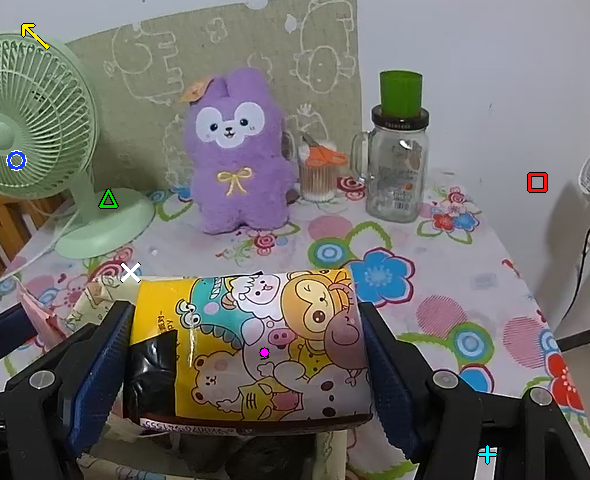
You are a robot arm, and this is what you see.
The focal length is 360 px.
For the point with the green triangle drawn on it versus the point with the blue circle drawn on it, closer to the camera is the point with the blue circle drawn on it.
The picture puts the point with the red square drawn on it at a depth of 0.574 m.
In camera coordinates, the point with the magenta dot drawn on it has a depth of 0.097 m.
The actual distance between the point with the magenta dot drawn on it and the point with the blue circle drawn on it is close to 0.377 m.
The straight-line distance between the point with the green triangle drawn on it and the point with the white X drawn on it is 0.178 m.
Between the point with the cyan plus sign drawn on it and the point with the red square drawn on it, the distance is 0.554 m.
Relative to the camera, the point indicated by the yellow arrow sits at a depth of 0.376 m.
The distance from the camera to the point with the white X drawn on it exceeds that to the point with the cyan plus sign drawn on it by 0.197 m.
